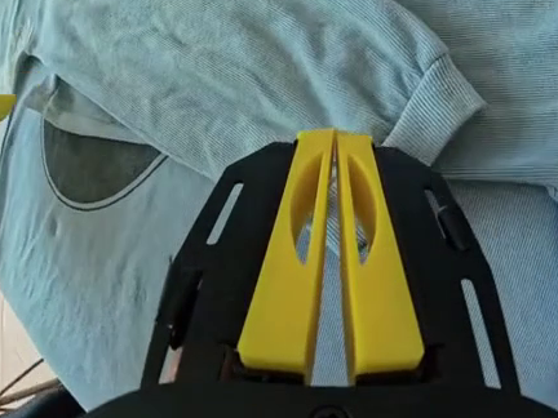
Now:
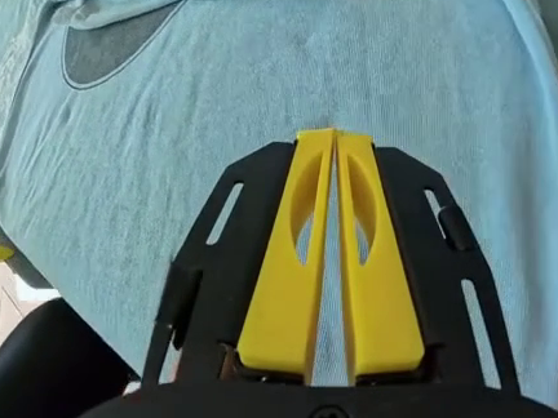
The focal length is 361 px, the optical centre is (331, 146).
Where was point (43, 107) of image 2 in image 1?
[29, 196]
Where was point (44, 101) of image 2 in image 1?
[29, 188]
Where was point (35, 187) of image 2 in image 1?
[32, 286]
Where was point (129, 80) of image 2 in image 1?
[114, 232]
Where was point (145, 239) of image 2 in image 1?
hidden
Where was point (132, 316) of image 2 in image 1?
out of view
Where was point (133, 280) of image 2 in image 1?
out of view
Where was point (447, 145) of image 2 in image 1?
out of view
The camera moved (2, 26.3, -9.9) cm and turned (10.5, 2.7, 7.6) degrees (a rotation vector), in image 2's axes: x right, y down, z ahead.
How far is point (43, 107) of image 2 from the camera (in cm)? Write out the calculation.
Same point in image 1: (29, 196)
Lens distortion: too large to triangulate
Depth by eye ≈ 46.0 cm
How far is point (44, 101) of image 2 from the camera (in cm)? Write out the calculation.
Same point in image 1: (29, 188)
Lens distortion: too large to triangulate
Depth by eye ≈ 46.3 cm
